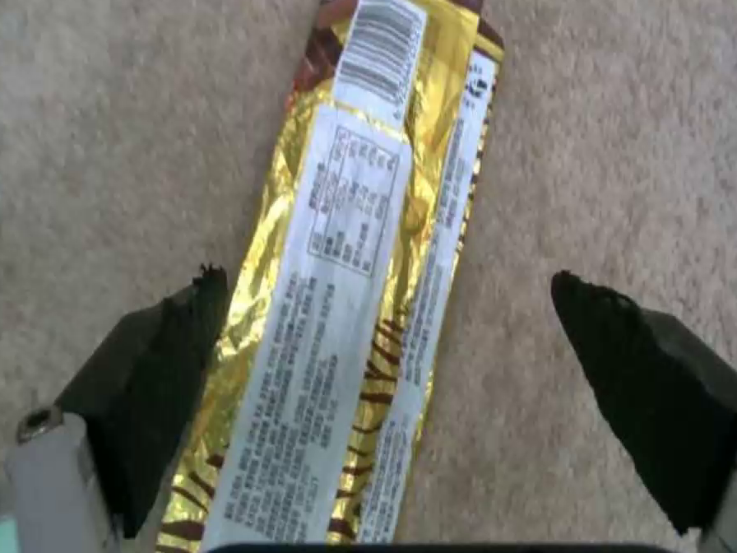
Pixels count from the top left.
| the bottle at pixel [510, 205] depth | no bottle in this image |
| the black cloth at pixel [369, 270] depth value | no black cloth visible |
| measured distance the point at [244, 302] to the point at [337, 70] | 6.6cm |
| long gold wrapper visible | yes |
